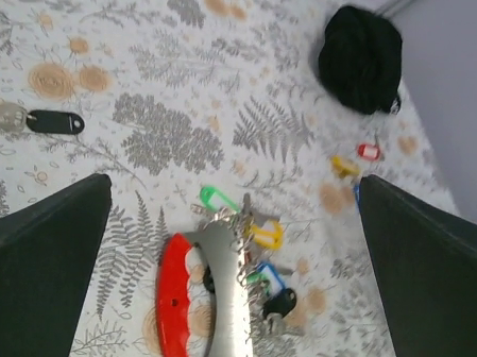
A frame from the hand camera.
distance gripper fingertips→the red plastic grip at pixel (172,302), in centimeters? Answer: 24.1 cm
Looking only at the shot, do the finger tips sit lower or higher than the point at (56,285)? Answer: higher
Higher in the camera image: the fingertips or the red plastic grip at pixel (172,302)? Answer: the fingertips
